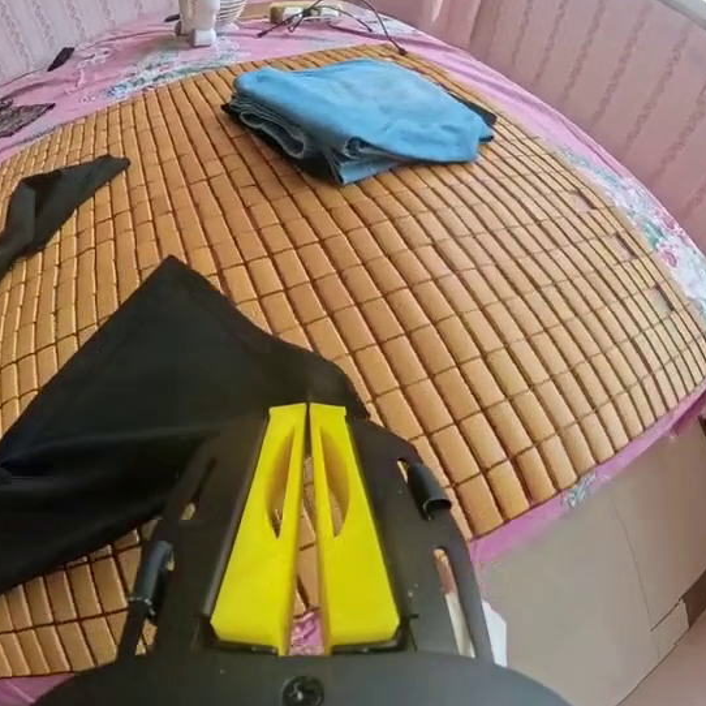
For the surface at x=162, y=162 and the surface at x=16, y=313, which is farther from the camera?
a: the surface at x=162, y=162
b: the surface at x=16, y=313
Answer:
a
distance from camera to the surface at x=390, y=81?
a: 8.0 inches
b: 16.3 inches
Answer:
b
Estimate the camera's range to the surface at x=473, y=115.
a: 8.1 inches
b: 15.7 inches
Answer:
b
Can you tell how far the surface at x=310, y=335 is from the camera?
a: 10.1 inches
b: 21.4 inches
c: 95.2 inches
d: 45.1 inches
Answer:
a
In three-dimensional space, how far apart are the surface at x=473, y=115 and the surface at x=212, y=300?
a: 10.3 inches
b: 15.3 inches
Answer:
b
The surface at x=390, y=81 and the surface at x=162, y=162: distance?
a: 11.9 inches
b: 6.9 inches
c: 2.3 inches
d: 4.0 inches
Answer:
a
How far from the camera would you say the surface at x=212, y=300 is?
a: 6.8 inches
b: 10.4 inches
Answer:
b
How far do you reckon the surface at x=310, y=335 is from the surface at x=564, y=495?
a: 8.6 inches
b: 14.8 inches
Answer:
a
